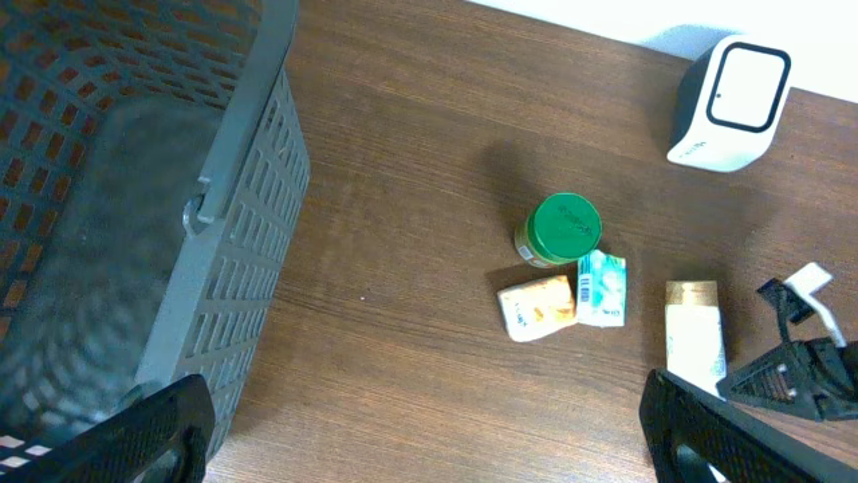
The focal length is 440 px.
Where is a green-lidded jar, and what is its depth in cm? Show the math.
Location: (558, 234)
Edges: (535, 209), (582, 256)
Apparent size = √((582 - 535)² + (256 - 209)²) = 66 px
Real size ≈ 6.3 cm
Depth = focal length · real size / apparent size = 440 · 6.3 / 66 = 42.0 cm
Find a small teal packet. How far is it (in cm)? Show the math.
Location: (599, 309)
Edges: (601, 251), (601, 326)
Apparent size = 326 - 251 = 75 px
Real size ≈ 7.9 cm
Depth = focal length · real size / apparent size = 440 · 7.9 / 75 = 46.3 cm
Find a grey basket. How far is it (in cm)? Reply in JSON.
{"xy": [156, 163], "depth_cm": 48.4}
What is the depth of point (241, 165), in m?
0.230
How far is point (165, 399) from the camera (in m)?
0.082
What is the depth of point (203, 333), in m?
0.264
